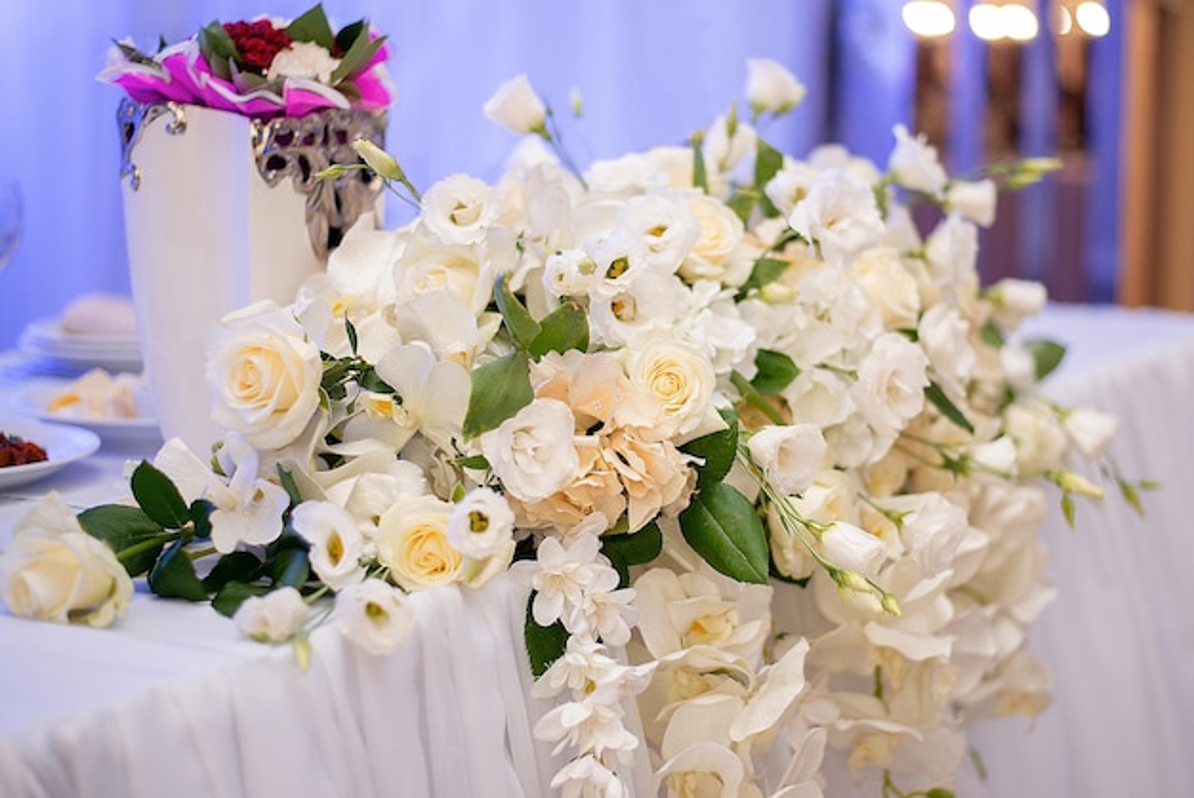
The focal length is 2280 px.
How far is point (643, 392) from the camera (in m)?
1.190
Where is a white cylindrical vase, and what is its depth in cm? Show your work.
Pixel: (226, 231)
Endpoints: (161, 426), (283, 121)
Apparent span = √((283 - 161)² + (426 - 121)²) = 328 px
True span ≈ 19.3 cm
Distance = focal length × true span / apparent span = 2280 × 19.3 / 328 = 134.2 cm
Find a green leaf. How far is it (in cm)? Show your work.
Pixel: (727, 533)
Endpoints: (699, 493), (763, 583)
Apparent span = √((763 - 699)² + (583 - 493)²) = 110 px
True span ≈ 5.9 cm
Distance = focal length × true span / apparent span = 2280 × 5.9 / 110 = 122.3 cm
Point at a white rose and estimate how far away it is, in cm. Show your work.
Pixel: (264, 375)
Endpoints: (252, 306), (275, 447)
Apparent span = √((275 - 252)² + (447 - 306)²) = 143 px
True span ≈ 7.2 cm
Distance = focal length × true span / apparent span = 2280 × 7.2 / 143 = 114.8 cm
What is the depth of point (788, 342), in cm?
133.4
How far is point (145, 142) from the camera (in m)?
1.333
